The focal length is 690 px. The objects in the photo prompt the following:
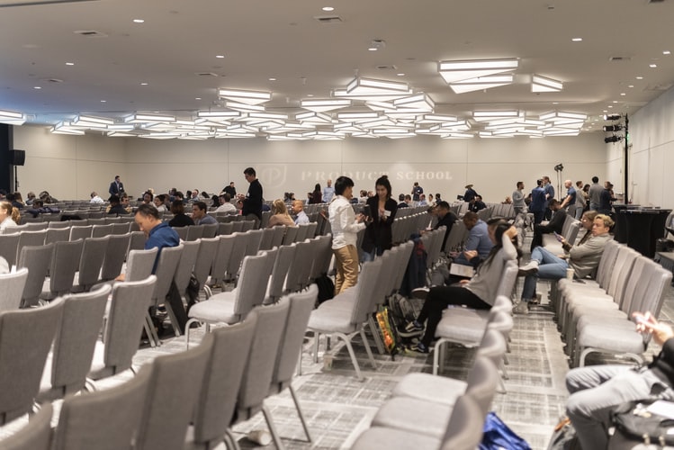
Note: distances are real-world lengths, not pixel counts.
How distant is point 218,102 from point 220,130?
30.7 ft

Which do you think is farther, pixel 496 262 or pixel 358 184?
pixel 358 184

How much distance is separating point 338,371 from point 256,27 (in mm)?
7037

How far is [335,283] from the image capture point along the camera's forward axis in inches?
359

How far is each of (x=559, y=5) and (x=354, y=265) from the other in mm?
4706

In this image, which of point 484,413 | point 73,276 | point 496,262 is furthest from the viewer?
point 73,276

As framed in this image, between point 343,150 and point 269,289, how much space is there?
2968 cm

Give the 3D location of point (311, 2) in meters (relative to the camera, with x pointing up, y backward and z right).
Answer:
(3.09, -9.59, -0.35)

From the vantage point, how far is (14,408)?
3.41 meters

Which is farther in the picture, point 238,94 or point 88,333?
point 238,94

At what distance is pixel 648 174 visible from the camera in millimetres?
20328

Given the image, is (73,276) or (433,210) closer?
(73,276)

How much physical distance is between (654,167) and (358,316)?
53.6ft

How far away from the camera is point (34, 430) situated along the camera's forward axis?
1740 millimetres

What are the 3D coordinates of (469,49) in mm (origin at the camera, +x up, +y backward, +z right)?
(3267, -12891, 2469)

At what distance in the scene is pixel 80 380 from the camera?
13.0 ft

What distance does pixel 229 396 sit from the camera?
311 cm

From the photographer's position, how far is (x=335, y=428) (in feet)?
15.1

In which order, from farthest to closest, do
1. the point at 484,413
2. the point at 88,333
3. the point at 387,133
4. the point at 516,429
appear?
the point at 387,133 → the point at 516,429 → the point at 88,333 → the point at 484,413

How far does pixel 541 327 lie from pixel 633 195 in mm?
17181

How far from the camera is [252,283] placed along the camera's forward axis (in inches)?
240

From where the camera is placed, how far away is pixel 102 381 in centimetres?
557

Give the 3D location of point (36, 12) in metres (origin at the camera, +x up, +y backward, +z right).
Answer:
(3.18, -10.32, -4.49)
